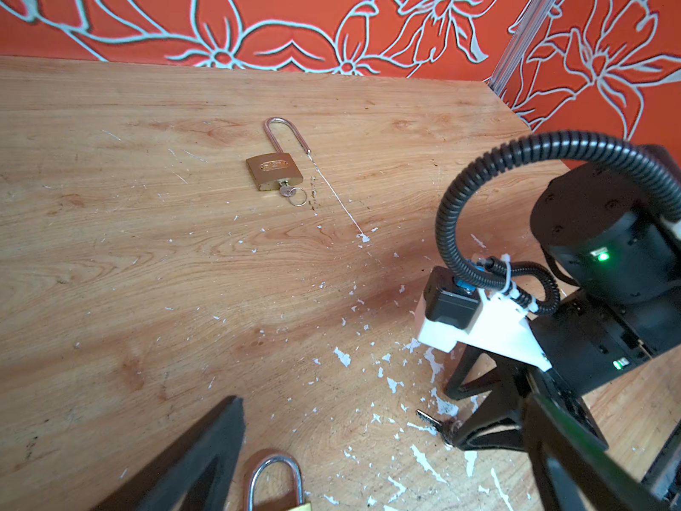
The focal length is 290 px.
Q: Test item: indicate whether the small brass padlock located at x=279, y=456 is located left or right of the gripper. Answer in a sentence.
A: Relative to my fingers, the small brass padlock located at x=279, y=456 is on my left.
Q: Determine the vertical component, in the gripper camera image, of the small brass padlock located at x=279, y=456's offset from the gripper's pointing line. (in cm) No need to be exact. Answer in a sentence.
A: From the hand camera's perspective, the small brass padlock located at x=279, y=456 is offset from the gripper centerline by 14 cm down.
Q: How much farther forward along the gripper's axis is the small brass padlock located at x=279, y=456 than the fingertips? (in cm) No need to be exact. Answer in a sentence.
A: Moving straight along its axis, the tool tip reaches the level of the small brass padlock located at x=279, y=456 after 7 cm.
